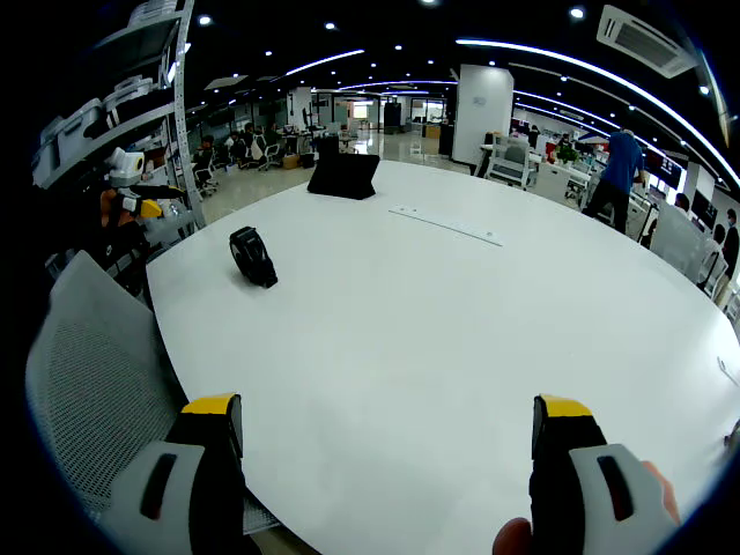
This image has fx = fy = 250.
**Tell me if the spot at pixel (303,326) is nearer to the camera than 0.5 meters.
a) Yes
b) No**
a

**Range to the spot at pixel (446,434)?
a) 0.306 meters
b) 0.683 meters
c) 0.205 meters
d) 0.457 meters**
c

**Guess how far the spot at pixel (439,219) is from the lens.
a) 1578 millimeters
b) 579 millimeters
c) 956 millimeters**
b

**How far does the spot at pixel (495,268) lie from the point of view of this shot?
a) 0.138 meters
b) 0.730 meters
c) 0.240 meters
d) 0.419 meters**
d

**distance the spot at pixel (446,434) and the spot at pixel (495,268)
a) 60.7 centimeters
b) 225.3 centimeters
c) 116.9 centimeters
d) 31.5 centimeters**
d

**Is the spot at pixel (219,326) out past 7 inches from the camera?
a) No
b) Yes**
b

